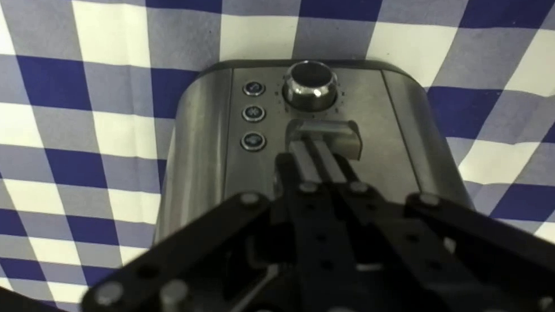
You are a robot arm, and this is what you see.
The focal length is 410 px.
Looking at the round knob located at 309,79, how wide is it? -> roughly 2.6cm
